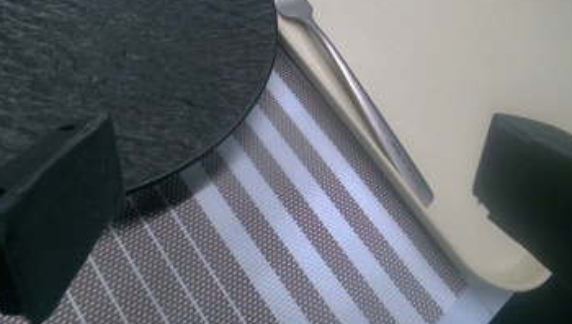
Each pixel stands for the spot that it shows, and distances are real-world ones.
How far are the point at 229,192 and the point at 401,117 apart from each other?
112mm

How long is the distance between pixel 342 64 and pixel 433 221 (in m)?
0.101

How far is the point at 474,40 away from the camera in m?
0.256

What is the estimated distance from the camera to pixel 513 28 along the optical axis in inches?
10.74

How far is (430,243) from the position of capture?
0.625ft

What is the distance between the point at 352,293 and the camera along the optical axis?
16.9 centimetres

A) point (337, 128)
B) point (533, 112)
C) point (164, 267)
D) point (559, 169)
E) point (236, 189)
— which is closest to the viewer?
point (559, 169)

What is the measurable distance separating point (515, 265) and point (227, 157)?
0.539 ft

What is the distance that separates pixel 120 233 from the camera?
154 mm

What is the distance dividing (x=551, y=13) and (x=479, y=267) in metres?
0.237

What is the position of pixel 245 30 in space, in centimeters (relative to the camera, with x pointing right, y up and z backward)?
(-2.2, 7.1, -19.1)

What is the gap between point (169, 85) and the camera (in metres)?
0.173

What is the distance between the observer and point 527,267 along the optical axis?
0.194 meters

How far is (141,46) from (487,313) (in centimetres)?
22.5

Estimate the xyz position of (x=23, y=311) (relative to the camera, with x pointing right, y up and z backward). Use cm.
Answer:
(-4.3, -2.5, -5.7)

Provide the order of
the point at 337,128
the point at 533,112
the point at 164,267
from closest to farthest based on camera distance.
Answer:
the point at 164,267, the point at 337,128, the point at 533,112

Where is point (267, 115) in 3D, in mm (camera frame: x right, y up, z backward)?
(-11, 26, -196)

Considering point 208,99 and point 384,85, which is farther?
point 384,85

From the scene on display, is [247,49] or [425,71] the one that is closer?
[247,49]

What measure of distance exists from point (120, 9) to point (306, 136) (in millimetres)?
123

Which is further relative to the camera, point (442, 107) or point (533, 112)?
point (533, 112)

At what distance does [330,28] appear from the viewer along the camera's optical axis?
22.8 cm

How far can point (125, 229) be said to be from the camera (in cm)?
15.5
